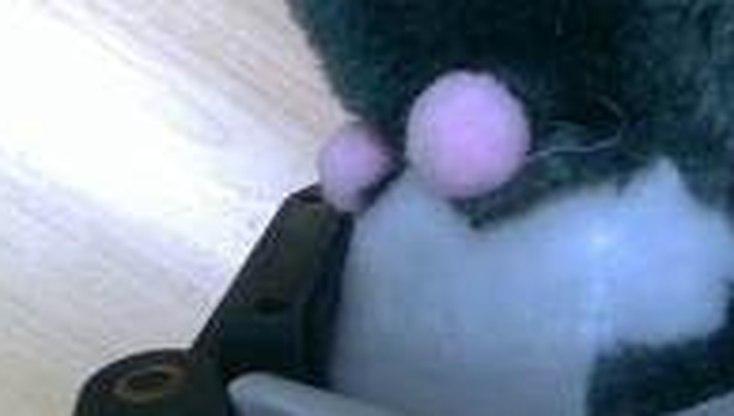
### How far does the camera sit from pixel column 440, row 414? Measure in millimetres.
75mm

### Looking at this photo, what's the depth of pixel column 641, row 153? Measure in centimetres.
7.2cm

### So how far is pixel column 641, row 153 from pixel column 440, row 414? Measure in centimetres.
3.0cm

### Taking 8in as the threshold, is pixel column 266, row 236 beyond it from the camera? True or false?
false

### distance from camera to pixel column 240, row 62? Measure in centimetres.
21.2cm

